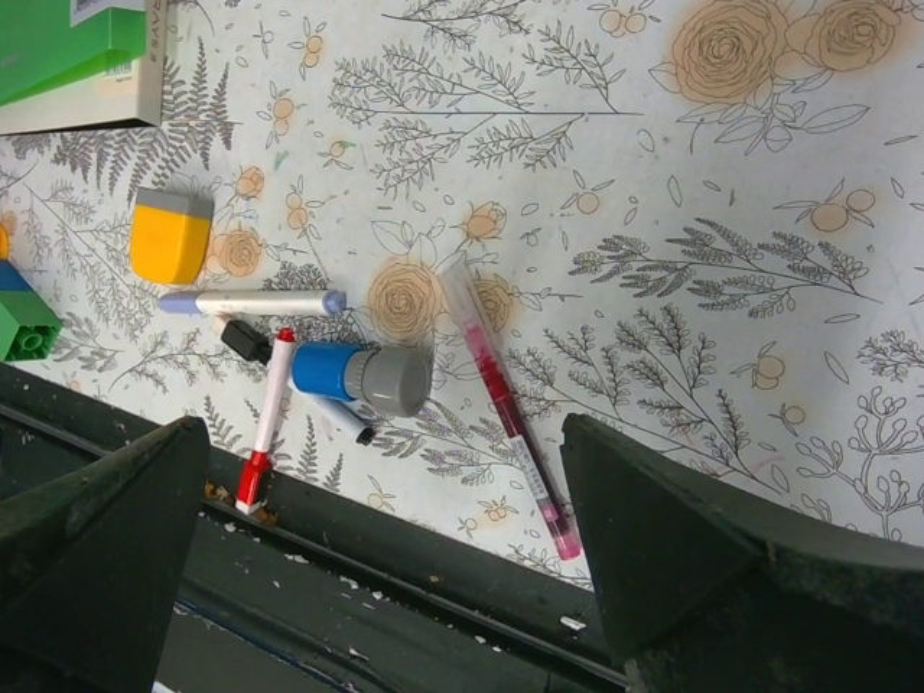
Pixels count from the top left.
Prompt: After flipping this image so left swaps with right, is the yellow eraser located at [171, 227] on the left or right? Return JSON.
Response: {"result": "right"}

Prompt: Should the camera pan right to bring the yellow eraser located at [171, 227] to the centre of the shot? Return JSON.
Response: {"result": "no"}

